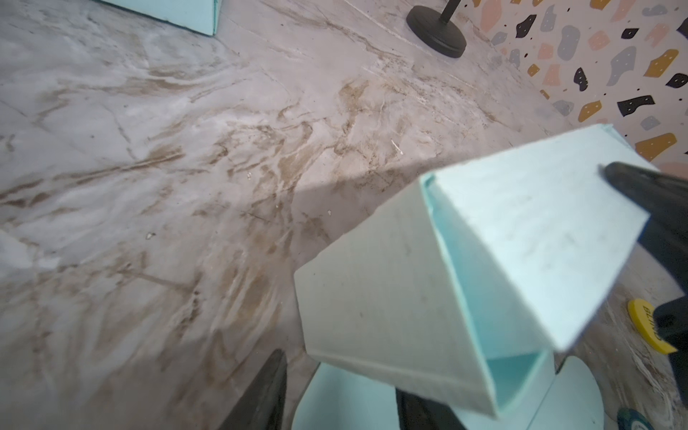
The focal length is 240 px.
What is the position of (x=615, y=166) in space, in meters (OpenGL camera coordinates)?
(0.105, 0.021, -0.092)

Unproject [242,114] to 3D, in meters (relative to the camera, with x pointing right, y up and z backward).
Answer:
(-0.074, 0.080, -0.185)

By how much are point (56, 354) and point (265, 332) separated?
0.079m

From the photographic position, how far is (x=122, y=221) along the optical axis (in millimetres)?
124

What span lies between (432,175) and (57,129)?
19.6cm

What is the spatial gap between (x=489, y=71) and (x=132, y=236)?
571 mm

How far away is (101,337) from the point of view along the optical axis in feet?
0.332

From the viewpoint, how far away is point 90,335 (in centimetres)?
10.0

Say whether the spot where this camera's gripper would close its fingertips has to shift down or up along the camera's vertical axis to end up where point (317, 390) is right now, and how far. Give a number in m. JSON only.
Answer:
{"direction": "down", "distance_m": 0.025}

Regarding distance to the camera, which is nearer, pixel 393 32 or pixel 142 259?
pixel 142 259

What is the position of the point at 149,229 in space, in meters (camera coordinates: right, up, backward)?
(-0.099, -0.002, -0.126)

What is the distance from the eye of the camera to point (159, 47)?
0.187 m

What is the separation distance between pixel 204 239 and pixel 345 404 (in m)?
0.110

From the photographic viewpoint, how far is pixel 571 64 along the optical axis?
1.686ft

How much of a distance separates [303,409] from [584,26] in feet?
2.554

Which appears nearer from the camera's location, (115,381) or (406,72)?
(115,381)

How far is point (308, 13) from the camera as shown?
298 millimetres

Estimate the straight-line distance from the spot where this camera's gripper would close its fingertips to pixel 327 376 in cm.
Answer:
3.8

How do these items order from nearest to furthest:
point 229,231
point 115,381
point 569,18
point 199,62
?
point 115,381 → point 229,231 → point 199,62 → point 569,18

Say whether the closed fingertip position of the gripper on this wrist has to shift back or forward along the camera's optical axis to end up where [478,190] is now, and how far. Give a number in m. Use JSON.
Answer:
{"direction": "back", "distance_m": 0.035}

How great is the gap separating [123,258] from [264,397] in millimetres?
100

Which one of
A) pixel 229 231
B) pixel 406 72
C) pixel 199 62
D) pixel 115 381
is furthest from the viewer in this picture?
pixel 406 72

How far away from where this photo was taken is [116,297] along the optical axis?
0.109 meters

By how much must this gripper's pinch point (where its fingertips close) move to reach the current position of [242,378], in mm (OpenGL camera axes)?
(-44, -15, -18)

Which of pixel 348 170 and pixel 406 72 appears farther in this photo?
pixel 406 72

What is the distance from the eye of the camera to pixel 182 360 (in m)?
0.107

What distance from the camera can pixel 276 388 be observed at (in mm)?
78
